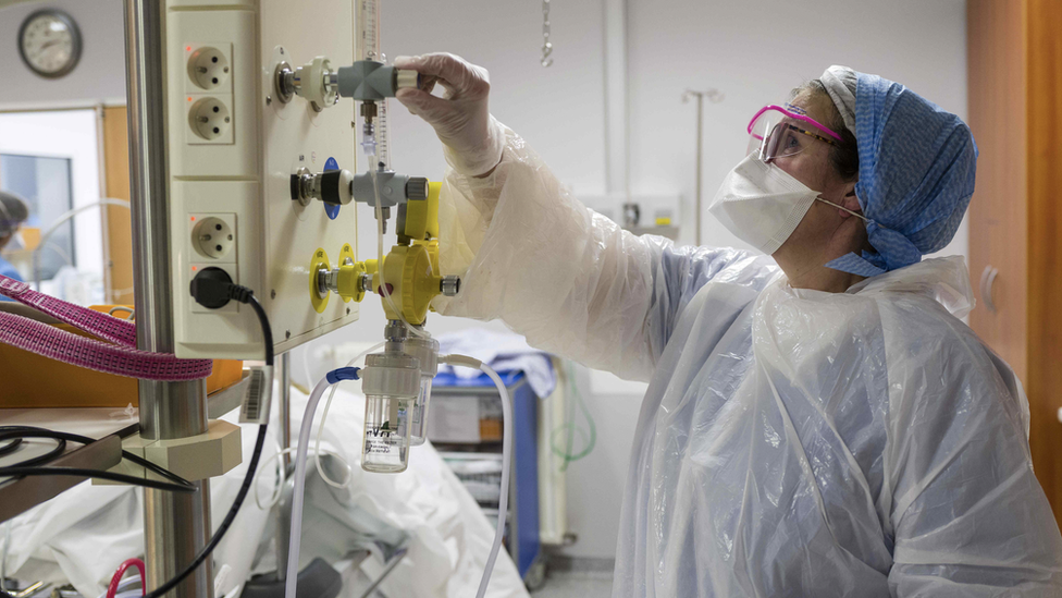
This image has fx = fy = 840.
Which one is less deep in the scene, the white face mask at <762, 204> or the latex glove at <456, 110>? latex glove
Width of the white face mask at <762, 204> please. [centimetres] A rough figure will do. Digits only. 13
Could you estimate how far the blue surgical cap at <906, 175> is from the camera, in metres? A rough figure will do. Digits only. 1.13
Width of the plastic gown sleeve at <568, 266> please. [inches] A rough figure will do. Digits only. 8
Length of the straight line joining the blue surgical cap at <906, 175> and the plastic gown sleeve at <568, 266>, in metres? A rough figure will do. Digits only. 0.47
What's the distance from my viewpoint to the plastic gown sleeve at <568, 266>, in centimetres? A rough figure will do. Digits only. 117
